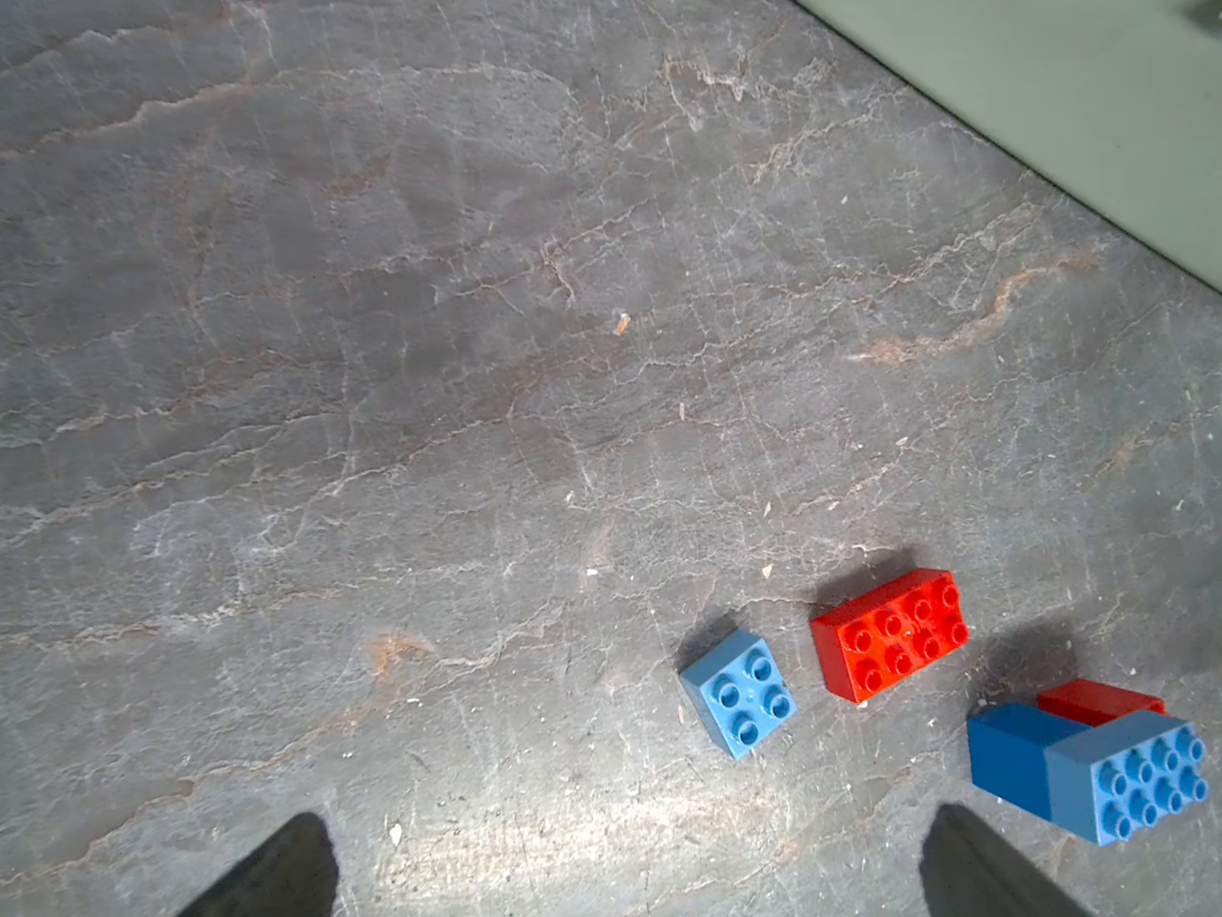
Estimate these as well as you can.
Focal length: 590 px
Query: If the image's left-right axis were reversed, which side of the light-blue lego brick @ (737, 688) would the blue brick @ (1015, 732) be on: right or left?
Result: left
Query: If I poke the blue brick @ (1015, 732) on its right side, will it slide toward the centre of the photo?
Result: yes
